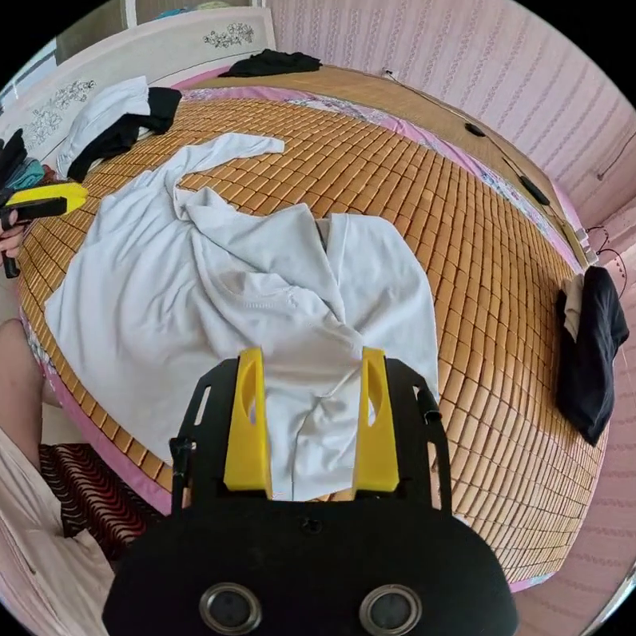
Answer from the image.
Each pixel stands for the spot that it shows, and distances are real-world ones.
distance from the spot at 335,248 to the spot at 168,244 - 247 millimeters
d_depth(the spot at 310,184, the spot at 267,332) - 113 millimeters
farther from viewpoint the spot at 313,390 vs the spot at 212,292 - the spot at 212,292
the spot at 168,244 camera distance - 290 millimeters
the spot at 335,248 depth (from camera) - 281 millimeters
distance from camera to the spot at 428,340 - 258 millimeters
